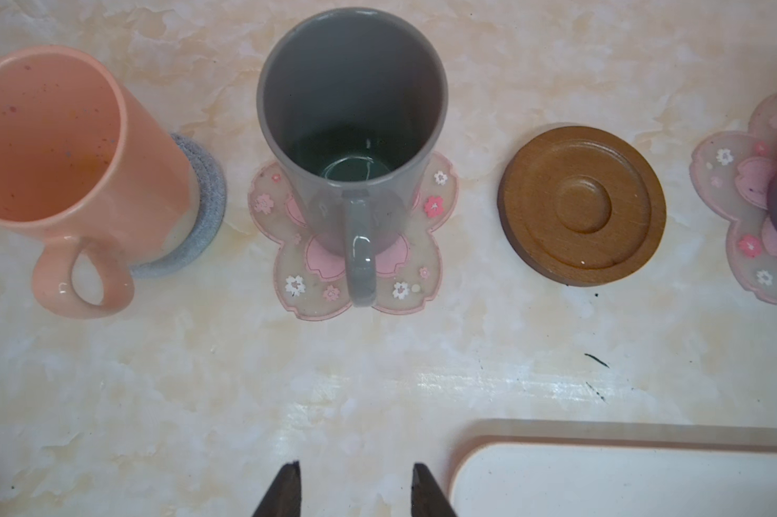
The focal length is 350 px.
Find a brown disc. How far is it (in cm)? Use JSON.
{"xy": [581, 196], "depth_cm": 25.1}
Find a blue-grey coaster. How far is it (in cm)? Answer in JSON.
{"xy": [177, 260], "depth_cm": 25.1}
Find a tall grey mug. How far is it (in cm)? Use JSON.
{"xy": [342, 49], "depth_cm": 16.9}
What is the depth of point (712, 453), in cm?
21.9
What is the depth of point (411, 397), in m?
0.234
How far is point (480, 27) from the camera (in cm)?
28.6
